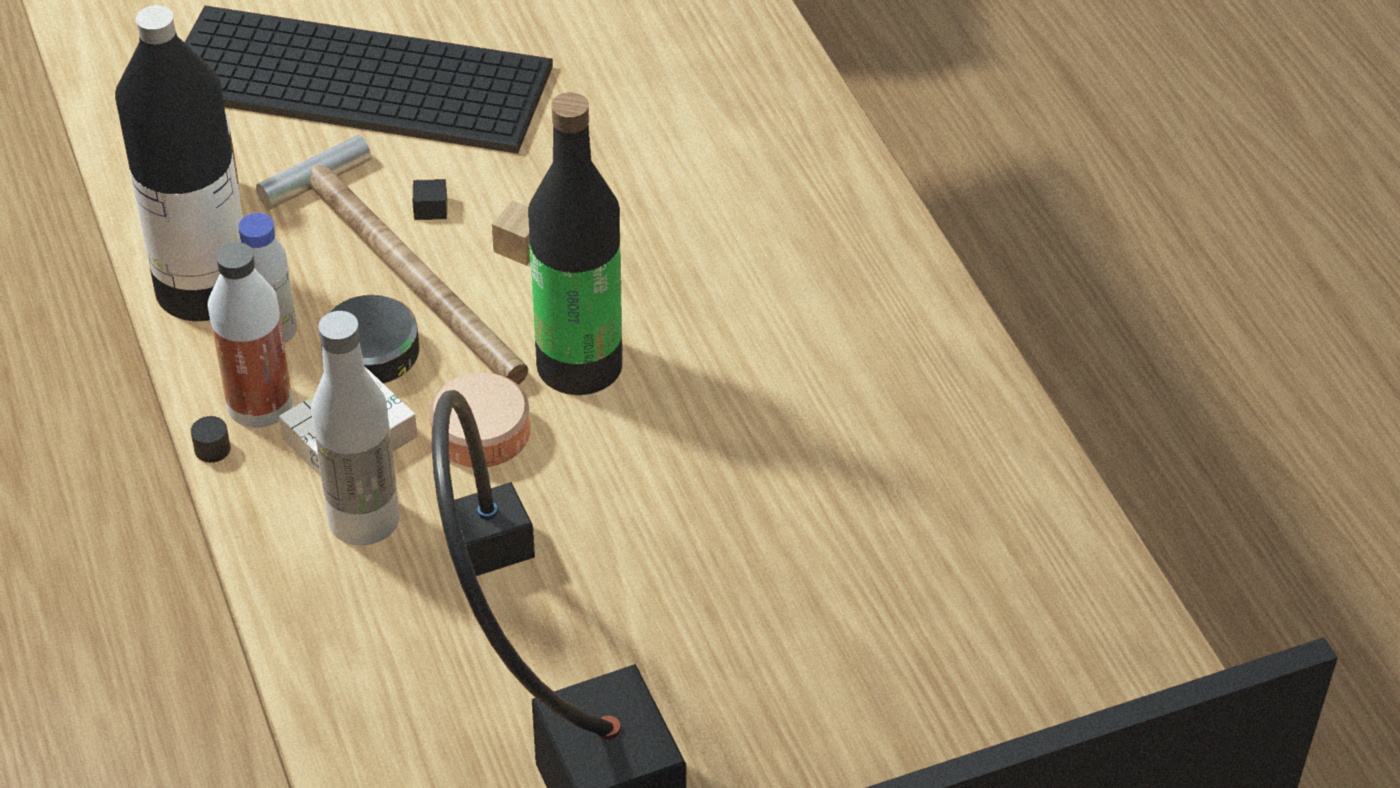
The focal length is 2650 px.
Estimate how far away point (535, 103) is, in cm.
254.8
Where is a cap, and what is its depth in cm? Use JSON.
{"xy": [210, 439], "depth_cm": 223.3}
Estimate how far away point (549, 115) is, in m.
2.55
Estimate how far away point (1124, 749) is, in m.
1.92
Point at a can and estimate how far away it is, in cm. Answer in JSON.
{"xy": [492, 415], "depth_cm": 224.1}
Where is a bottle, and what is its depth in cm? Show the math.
Pixel: (575, 261)
Edge pixels: (530, 244), (620, 242)
Apparent size = √((620 − 530)² + (244 − 242)²) = 90 px
True size ≈ 7.4 cm
Depth = focal length × true size / apparent size = 2650 × 7.4 / 90 = 217.9 cm
